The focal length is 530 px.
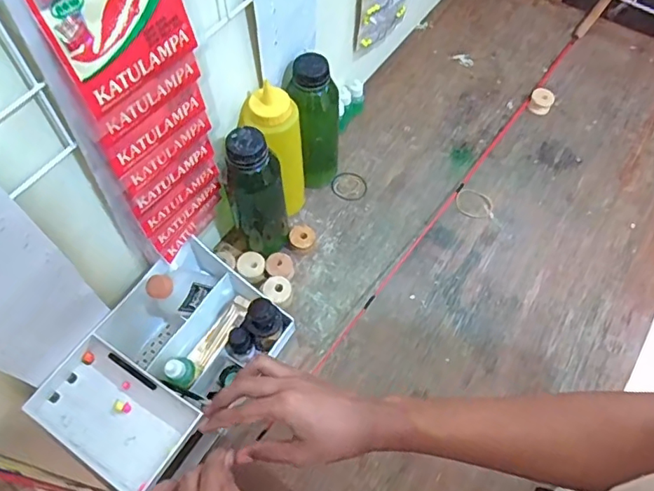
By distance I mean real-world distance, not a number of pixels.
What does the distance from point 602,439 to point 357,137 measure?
518 millimetres

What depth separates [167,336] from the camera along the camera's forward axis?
2.030ft

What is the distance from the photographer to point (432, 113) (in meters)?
0.790

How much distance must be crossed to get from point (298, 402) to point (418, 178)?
1.303ft

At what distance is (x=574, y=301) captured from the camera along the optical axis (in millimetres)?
656

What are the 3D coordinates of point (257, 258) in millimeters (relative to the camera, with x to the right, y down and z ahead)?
(-85, 16, 647)

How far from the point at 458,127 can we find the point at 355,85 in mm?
166

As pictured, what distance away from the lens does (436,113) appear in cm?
79.0

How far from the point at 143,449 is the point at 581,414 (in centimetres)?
37.2

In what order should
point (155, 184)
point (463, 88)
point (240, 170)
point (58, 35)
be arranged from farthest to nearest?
point (463, 88)
point (240, 170)
point (155, 184)
point (58, 35)

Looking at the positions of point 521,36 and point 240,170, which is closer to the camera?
point 240,170

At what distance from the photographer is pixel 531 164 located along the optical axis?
0.754 m

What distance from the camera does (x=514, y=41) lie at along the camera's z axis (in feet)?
2.856

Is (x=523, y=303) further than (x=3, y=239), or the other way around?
(x=523, y=303)

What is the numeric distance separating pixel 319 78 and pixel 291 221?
200 millimetres

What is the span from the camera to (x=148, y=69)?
37.7cm

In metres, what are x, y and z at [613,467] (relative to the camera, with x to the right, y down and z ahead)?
(0.200, 0.155, 0.367)

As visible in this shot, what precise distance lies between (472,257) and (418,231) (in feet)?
0.254

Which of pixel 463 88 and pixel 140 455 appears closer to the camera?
pixel 140 455

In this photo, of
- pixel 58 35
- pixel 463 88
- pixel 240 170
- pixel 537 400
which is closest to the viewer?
pixel 58 35

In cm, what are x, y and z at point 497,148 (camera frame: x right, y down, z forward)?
(24.6, -14.0, 76.0)

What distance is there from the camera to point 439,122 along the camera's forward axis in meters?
0.785

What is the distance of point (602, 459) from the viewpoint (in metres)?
0.371
